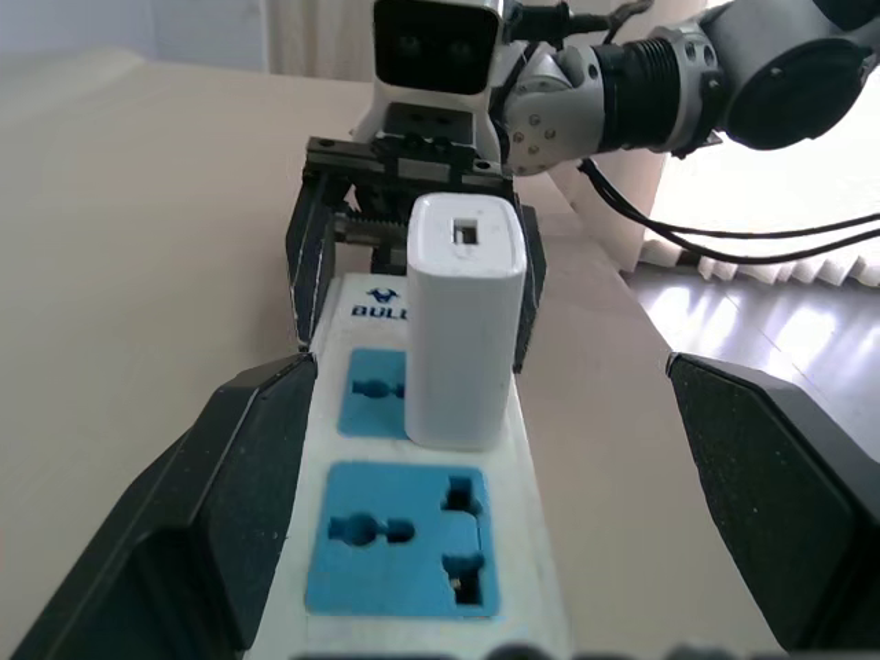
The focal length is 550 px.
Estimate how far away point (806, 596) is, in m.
0.065
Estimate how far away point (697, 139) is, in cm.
27.9
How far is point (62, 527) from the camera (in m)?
0.136
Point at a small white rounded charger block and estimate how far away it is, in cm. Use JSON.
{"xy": [465, 244], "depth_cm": 12.2}
